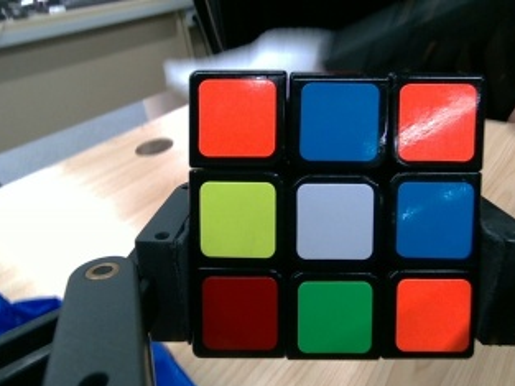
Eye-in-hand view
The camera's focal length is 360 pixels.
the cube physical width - 58mm
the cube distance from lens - 73mm
